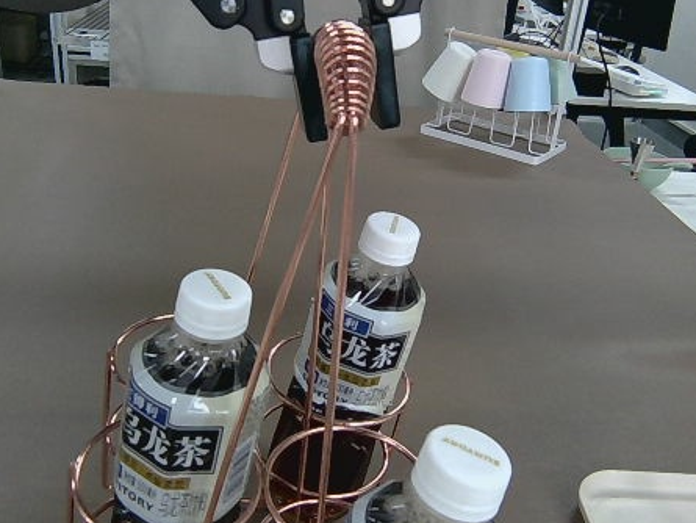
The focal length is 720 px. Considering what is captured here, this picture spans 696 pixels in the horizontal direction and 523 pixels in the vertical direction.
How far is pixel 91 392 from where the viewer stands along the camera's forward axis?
23.07 inches

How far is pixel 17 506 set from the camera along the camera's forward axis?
1.563 ft

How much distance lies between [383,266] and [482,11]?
1756mm

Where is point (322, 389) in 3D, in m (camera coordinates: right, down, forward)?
(-0.014, 0.073, 0.414)

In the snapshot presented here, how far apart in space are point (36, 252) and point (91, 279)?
89 mm

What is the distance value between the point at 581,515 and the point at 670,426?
0.490 feet

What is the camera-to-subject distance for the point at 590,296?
0.801 metres

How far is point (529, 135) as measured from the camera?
4.252 feet

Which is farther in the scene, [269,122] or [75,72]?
[75,72]

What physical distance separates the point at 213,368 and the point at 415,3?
0.548 feet

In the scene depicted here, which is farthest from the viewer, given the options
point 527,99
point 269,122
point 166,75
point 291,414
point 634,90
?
point 634,90

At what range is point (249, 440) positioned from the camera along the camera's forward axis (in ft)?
1.092

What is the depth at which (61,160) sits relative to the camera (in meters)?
1.036

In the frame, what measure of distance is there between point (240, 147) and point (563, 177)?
1.696 ft

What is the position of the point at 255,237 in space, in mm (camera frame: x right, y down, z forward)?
(-110, -29, 864)

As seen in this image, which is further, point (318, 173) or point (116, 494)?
point (318, 173)

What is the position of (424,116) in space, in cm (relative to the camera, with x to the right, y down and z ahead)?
(14.9, -28.2, 140.2)

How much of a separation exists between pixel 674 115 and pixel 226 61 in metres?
1.310

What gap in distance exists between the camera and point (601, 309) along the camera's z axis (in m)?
0.778

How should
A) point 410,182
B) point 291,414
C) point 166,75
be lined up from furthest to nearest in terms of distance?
point 166,75
point 410,182
point 291,414

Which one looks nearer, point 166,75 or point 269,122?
point 269,122

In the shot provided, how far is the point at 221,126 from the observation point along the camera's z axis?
124.2 cm

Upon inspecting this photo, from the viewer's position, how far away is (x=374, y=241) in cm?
36.3
